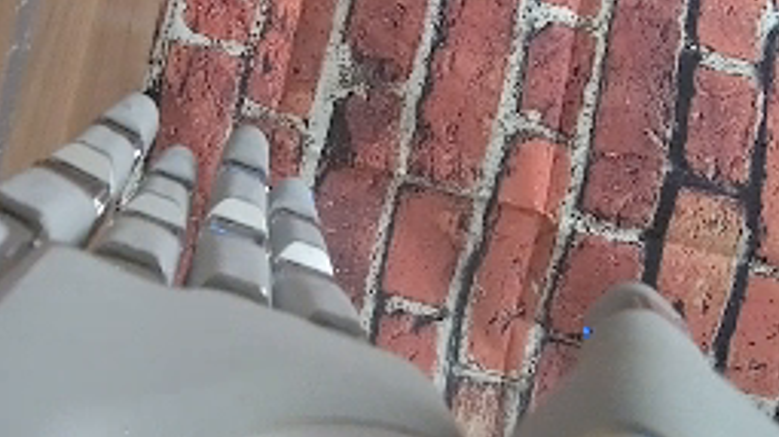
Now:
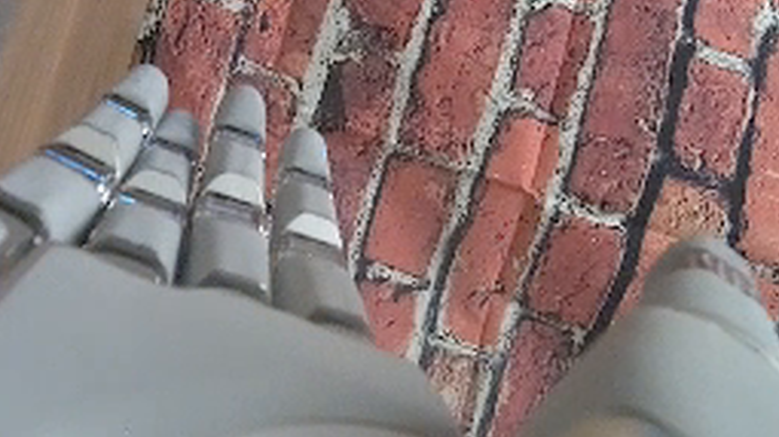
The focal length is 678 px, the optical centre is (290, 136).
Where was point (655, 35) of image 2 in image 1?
[658, 46]
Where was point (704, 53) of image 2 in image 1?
[709, 60]
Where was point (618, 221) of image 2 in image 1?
[635, 236]
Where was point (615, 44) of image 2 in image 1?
[619, 58]
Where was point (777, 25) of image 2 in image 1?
out of view
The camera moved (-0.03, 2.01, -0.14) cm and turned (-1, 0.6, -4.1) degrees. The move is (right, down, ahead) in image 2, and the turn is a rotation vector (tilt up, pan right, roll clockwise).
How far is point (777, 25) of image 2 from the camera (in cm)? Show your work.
Match in image 1: out of view, so can't triangulate
Depth by eye ≈ 57.5 cm
